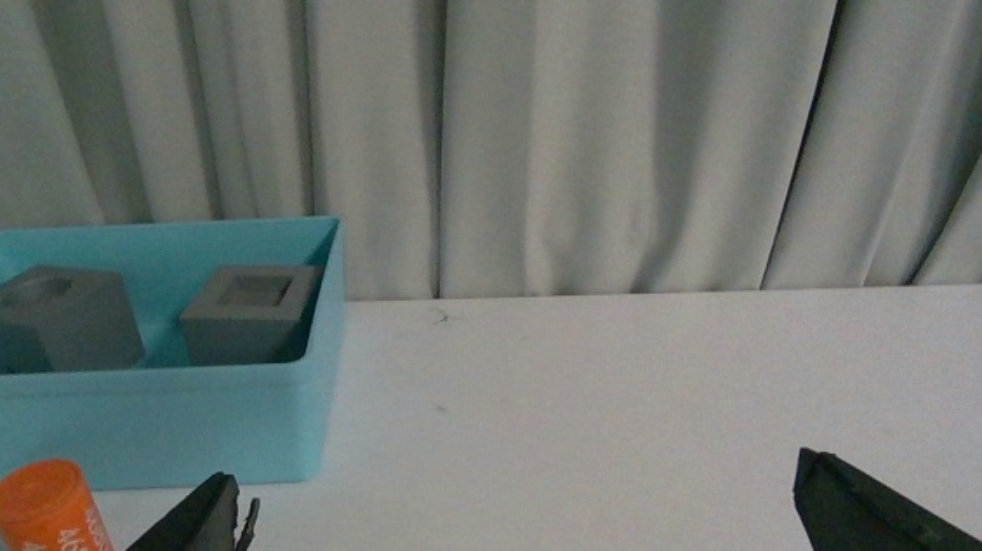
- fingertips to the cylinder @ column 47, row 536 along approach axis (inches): 6.9
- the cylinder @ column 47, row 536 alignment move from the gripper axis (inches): 8.2 to the left, 8.0 down
